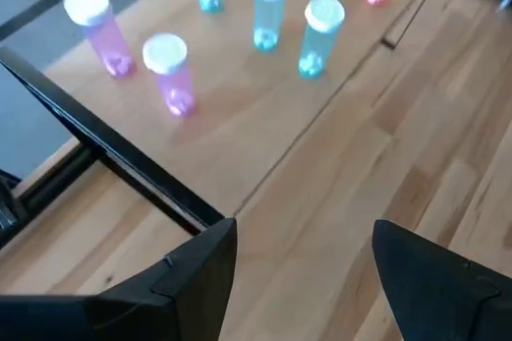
Horizontally, the pale blue-green medicine bottle at (263, 20) falls on this side of the gripper in the photo: left
If the robot picked up the pink bottle at (165, 45), it would carry it to the pale blue-green medicine bottle at (263, 20) by moving it to the right in the frame.
